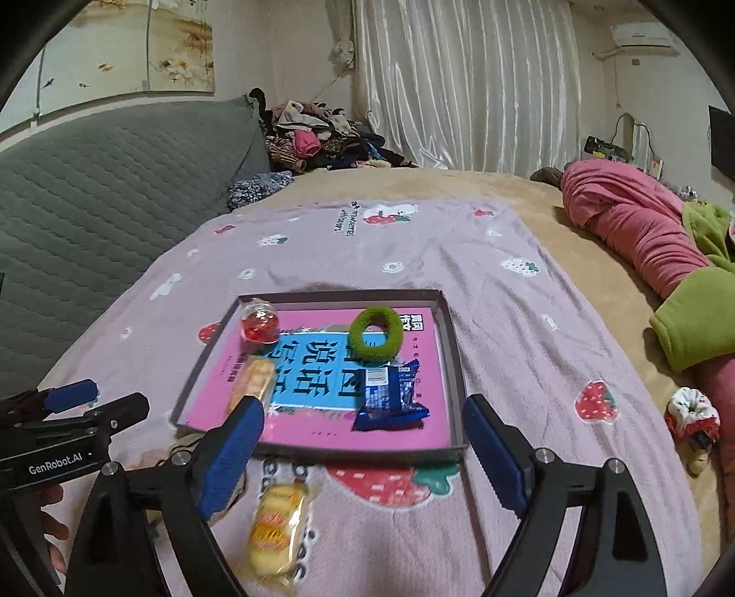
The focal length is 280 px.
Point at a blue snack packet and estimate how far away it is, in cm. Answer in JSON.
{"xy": [389, 407], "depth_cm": 24.9}
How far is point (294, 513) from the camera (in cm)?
17.2
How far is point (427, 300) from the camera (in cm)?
38.3
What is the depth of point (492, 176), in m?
1.184
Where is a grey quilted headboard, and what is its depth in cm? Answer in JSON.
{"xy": [154, 191], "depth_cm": 66.3}
